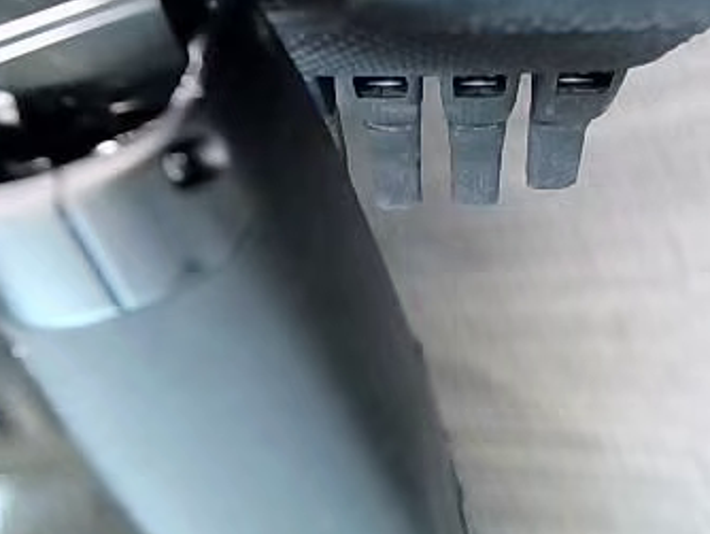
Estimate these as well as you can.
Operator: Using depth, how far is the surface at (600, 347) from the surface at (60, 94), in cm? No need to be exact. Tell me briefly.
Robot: The distance of the surface at (600, 347) from the surface at (60, 94) is about 64 centimeters.
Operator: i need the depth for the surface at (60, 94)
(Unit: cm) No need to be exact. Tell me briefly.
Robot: The distance between the lens and the surface at (60, 94) is 5 centimeters.
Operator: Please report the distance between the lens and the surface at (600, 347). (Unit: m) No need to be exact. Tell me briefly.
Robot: The surface at (600, 347) has a depth from the camera of 0.63 meters.
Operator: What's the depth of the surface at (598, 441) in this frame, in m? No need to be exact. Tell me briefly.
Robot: Looking through the camera, the surface at (598, 441) is about 0.63 meters away.
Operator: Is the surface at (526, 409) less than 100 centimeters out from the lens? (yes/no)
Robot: Yes.
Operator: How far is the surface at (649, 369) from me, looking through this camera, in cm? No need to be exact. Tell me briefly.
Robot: The distance between the lens and the surface at (649, 369) is 60 centimeters.
